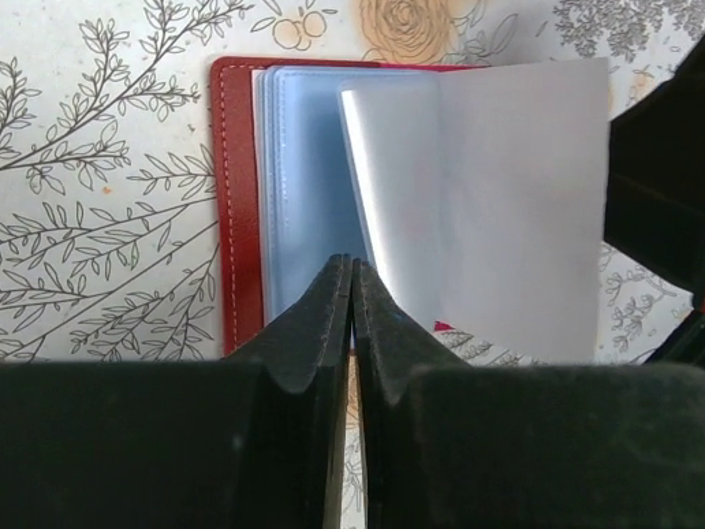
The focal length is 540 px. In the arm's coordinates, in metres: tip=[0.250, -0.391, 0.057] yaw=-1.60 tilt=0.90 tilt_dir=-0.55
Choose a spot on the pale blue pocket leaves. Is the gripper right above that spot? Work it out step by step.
Pale blue pocket leaves: pixel (298, 167)
Where the gripper would land: (304, 252)
Offset right in the image ≈ -0.003 m
Offset up in the image ≈ 0.028 m
Image right, in the arm's axes = (cos(yaw), sin(yaw)) = (cos(-1.60), sin(-1.60)) = (-0.029, -1.000)
Image up, in the arm's axes = (-sin(yaw), cos(yaw)) = (1.000, -0.029)
Move = offset right · image right + offset up · image up = -0.003 · (-0.029, -1.000) + 0.028 · (1.000, -0.029) = (0.028, 0.002) m
Target = tip + move = (0.250, -0.391) + (0.028, 0.002) = (0.278, -0.389) m
Length of the move = √(0.028² + 0.002²) = 0.028 m
Lined up (within 0.02 m)? 0.028 ≥ 0.02, so no
